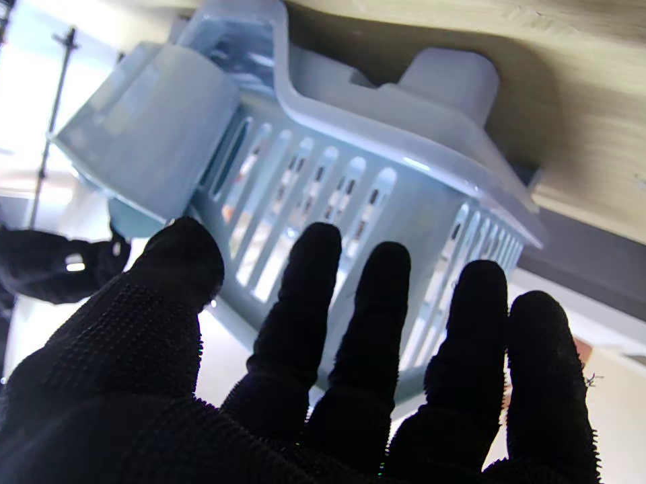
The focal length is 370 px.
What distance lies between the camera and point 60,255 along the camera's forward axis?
1.292 ft

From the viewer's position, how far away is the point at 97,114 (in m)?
0.25

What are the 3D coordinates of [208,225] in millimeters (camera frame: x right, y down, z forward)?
(-79, -11, 259)

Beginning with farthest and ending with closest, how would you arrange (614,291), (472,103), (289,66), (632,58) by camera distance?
(614,291) > (289,66) > (472,103) > (632,58)

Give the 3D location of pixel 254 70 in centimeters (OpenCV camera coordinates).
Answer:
(-6.3, -15.9, 34.8)

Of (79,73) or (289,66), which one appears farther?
(79,73)

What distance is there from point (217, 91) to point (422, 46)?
0.13m

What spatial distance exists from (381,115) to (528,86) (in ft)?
0.27

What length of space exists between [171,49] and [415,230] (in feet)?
0.66

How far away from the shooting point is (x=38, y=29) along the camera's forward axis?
7.696 ft

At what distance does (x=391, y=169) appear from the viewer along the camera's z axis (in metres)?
0.19

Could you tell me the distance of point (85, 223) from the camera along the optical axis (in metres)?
1.11

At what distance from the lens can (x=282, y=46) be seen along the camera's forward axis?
232mm

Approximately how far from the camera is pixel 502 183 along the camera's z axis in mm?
183

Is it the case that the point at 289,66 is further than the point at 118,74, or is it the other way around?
the point at 118,74

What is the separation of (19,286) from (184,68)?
31.0cm

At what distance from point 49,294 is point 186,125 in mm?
279

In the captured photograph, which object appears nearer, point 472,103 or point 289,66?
point 472,103

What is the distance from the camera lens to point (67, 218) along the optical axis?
3.846ft

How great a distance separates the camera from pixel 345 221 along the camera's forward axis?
7.98 inches

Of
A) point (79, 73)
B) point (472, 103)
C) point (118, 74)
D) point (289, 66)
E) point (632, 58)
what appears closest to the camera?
point (632, 58)

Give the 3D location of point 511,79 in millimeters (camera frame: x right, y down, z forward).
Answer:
(103, -89, 199)

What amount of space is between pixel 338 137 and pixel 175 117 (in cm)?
11.1
